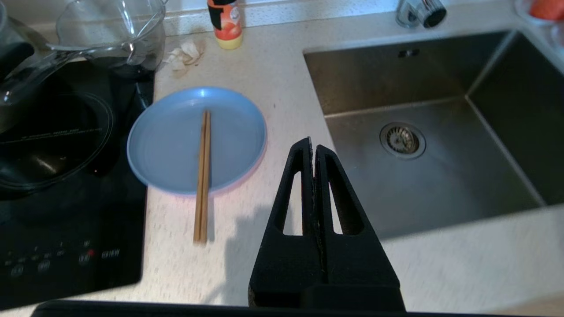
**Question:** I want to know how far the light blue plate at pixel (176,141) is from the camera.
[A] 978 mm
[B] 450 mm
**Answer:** [B] 450 mm

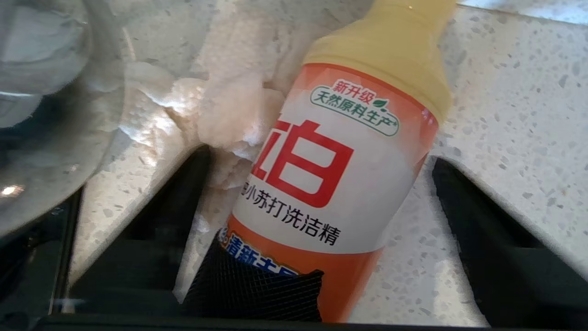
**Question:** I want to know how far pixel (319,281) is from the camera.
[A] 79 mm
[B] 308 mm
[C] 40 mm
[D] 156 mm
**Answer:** [A] 79 mm

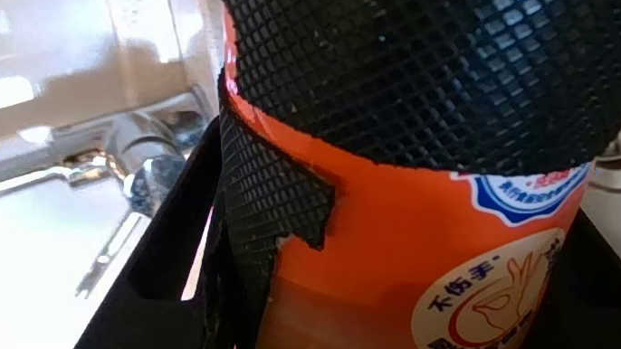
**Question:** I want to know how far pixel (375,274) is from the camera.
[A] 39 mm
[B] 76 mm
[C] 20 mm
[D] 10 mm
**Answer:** [B] 76 mm

